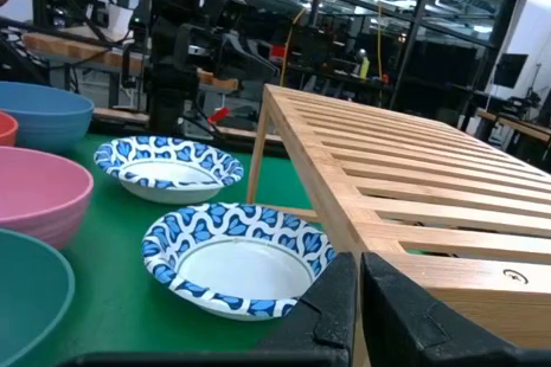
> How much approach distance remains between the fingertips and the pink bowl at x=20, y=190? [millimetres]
Roughly 265 mm ahead of the tips.
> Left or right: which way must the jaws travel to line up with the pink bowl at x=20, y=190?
The answer is left.
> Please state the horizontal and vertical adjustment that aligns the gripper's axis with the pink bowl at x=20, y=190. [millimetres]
The gripper should go 315 mm to the left and 56 mm down.
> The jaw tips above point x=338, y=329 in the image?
Yes.
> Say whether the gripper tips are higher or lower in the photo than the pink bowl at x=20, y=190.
The gripper tips are lower in the photo.
